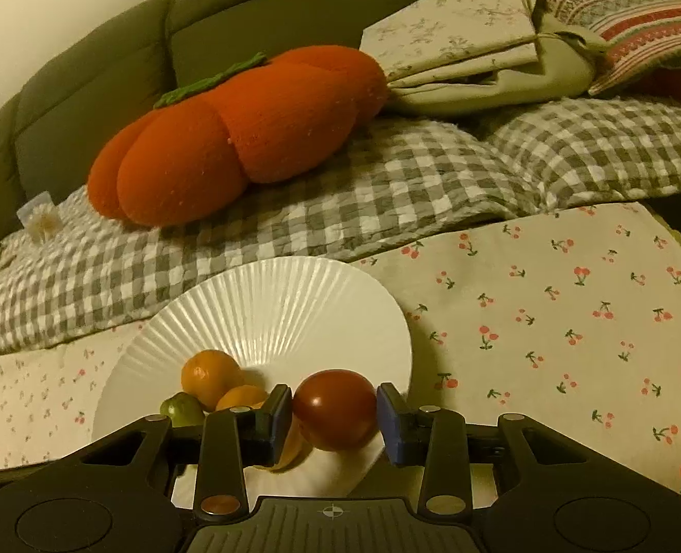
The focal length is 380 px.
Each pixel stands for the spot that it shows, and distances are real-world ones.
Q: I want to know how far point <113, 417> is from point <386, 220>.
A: ~25.6 centimetres
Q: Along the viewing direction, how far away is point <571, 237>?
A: ~25.4 centimetres
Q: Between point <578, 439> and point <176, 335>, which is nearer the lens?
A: point <578, 439>
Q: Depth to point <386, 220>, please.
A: ~31.1 centimetres
